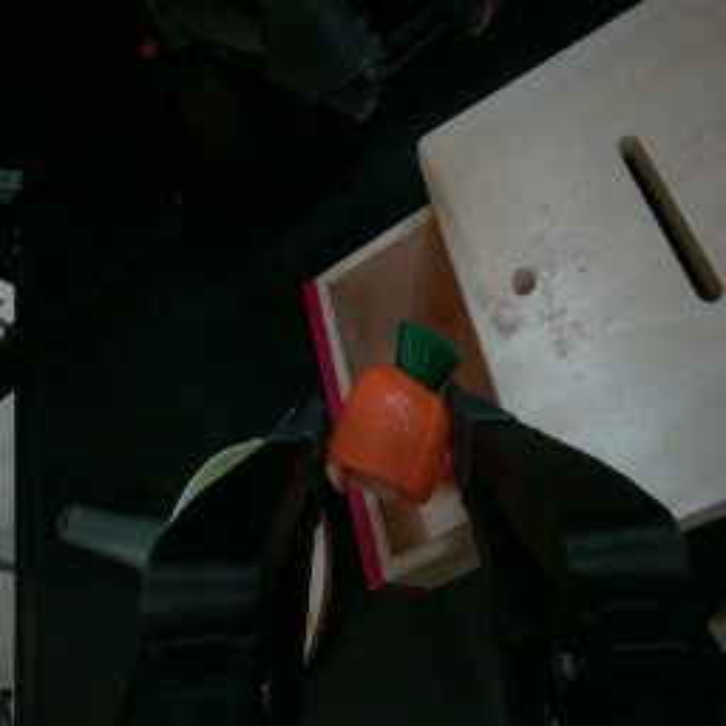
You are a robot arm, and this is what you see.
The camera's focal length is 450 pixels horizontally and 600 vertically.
- How far does the spot at (690, 77) lie from the point of view of this shot? A rough figure will do.
- 17 cm
- How far does the wooden box @ (582, 199) lie from the point of view of this shot? A rough figure will do.
- 17 cm
- How far does the spot at (370, 182) lie from the point of view of this shot? A rough figure will do.
- 36 cm
- How far does the spot at (97, 355) lie from the point of view of this shot? A rough figure will do.
- 43 cm
- How far does the spot at (477, 696) lie from the point of view of this shot? A rough figure will do.
- 23 cm
- How far does the spot at (511, 333) lie from the point of view of this shot? A rough figure will do.
- 17 cm
- i need the depth for the spot at (460, 180)
A rough figure will do.
- 19 cm
